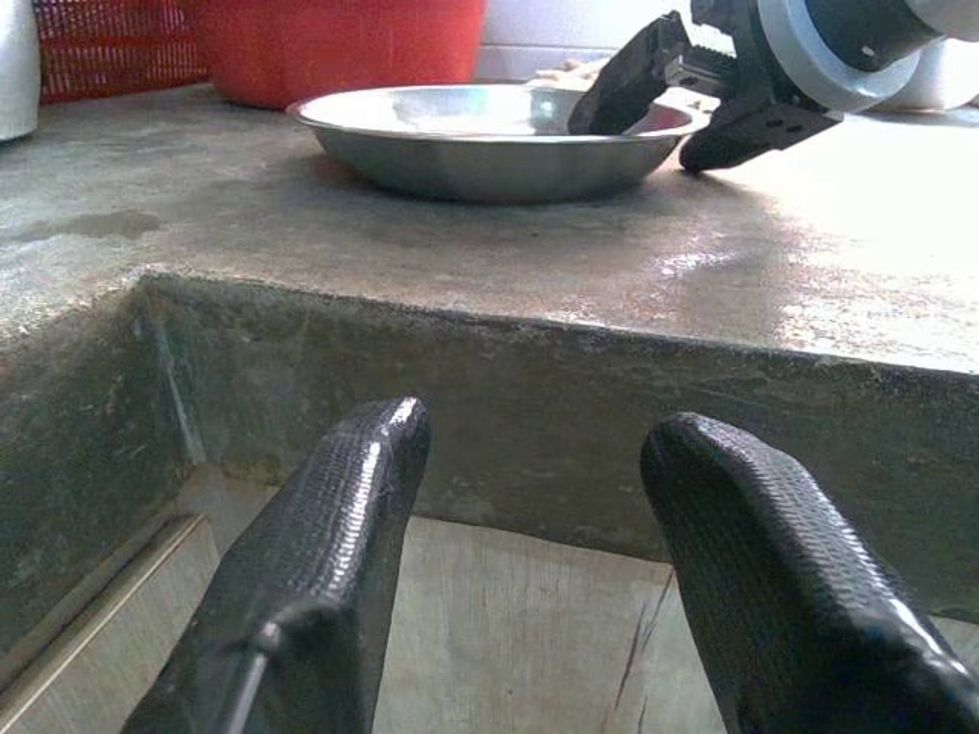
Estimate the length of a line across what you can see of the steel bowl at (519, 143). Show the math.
Actual size ≈ 14.2 cm
Edge pixels: (317, 136), (674, 149)
Apparent size = √((674 − 317)² + (149 − 136)²) = 357 px
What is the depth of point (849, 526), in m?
0.068
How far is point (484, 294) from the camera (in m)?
0.172
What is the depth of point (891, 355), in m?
0.144
